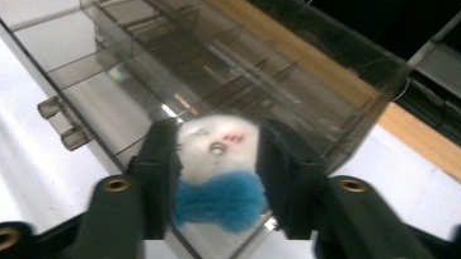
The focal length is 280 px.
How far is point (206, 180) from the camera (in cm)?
10.2
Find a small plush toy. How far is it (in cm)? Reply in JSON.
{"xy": [220, 199], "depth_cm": 9.9}
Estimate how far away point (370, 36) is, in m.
1.39
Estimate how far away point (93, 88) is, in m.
0.27
